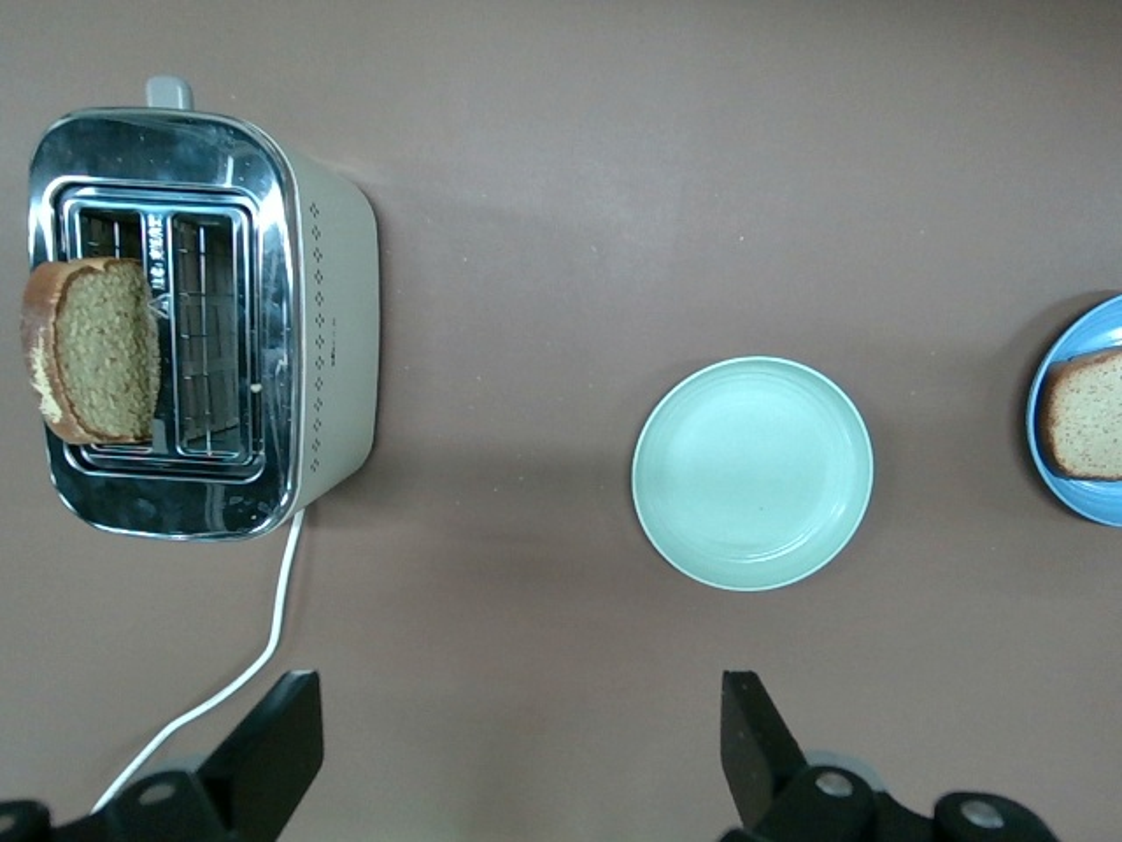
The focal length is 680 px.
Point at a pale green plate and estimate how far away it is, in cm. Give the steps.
Location: (754, 455)
Opposite edges: (633, 473), (872, 473)
Span in pixels = 872 − 633 = 239 px
True span ≈ 19.8 cm
Distance from the camera = focal length × true span ÷ span in pixels = 680 × 19.8 ÷ 239 = 56.3 cm
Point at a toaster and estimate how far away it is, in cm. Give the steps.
Location: (255, 244)
Opposite edges: (203, 113), (203, 539)
Span in pixels = 539 − 113 = 426 px
True span ≈ 24.4 cm
Distance from the camera = focal length × true span ÷ span in pixels = 680 × 24.4 ÷ 426 = 38.9 cm
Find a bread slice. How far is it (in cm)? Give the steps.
Location: (92, 342)
Opposite edges: (85, 260), (96, 442)
Span in pixels = √((96 − 85)² + (442 − 260)²) = 182 px
True span ≈ 9.9 cm
Distance from the camera = focal length × true span ÷ span in pixels = 680 × 9.9 ÷ 182 = 37.0 cm
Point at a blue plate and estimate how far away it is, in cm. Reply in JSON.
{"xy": [1096, 499], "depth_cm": 56.6}
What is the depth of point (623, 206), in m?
0.55
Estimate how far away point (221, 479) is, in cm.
40.2
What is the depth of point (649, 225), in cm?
55.1
